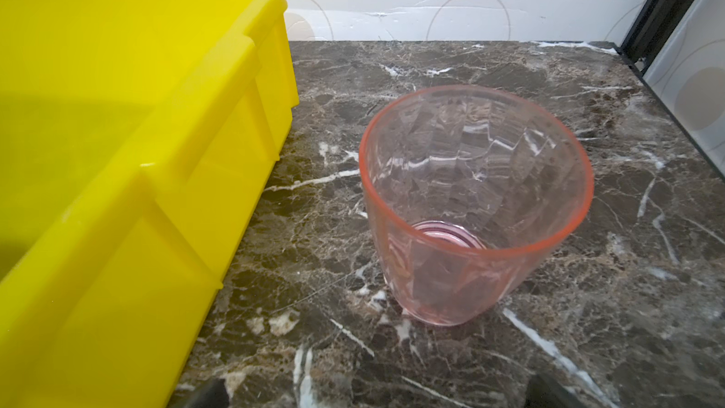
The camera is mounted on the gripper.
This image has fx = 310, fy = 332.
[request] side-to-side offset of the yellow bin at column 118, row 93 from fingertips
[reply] Estimate: 8.8 inches left.
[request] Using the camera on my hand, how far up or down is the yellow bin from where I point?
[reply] Should be 2.2 inches up.
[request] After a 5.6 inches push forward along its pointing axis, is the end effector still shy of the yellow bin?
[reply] yep
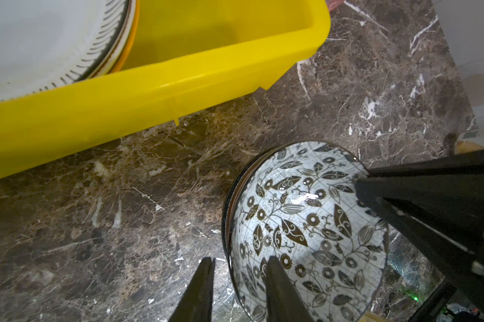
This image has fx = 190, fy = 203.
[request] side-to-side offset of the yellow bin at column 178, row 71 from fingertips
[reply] Estimate: 1.1 inches left.
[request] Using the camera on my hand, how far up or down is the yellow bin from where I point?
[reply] Should be 3.3 inches up.
